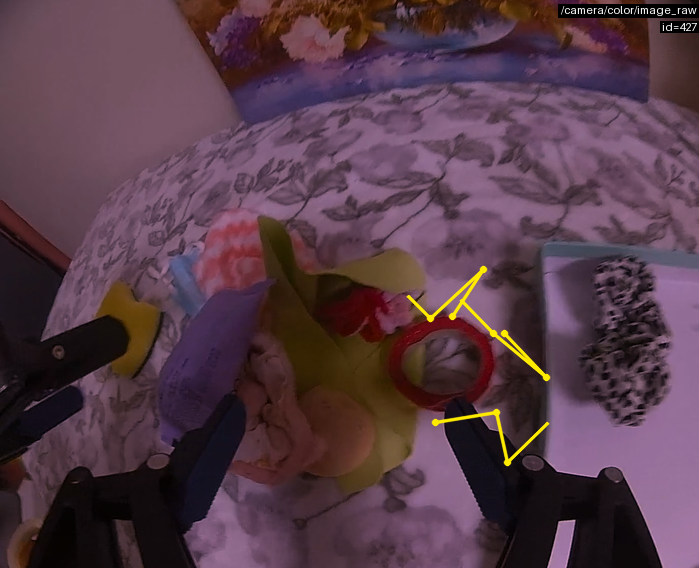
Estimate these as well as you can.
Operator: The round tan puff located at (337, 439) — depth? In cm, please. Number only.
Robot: 14.5
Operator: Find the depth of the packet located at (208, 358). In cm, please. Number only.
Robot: 12.8
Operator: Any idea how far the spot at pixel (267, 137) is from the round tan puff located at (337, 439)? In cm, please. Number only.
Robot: 37.8
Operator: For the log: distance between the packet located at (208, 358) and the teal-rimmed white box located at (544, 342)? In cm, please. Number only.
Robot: 16.3
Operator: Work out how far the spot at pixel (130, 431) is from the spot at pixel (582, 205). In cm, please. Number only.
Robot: 44.4
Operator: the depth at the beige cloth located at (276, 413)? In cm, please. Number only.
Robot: 13.7
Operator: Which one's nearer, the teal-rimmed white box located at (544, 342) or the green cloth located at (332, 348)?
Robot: teal-rimmed white box
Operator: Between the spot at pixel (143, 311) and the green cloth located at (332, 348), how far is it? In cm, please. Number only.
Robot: 20.2
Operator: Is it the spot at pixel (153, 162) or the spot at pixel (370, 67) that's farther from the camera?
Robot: spot at pixel (153, 162)
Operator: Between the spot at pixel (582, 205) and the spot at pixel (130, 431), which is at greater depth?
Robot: spot at pixel (130, 431)
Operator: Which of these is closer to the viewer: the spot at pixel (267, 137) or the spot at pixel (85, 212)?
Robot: spot at pixel (267, 137)
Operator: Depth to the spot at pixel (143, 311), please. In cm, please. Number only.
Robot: 24.8
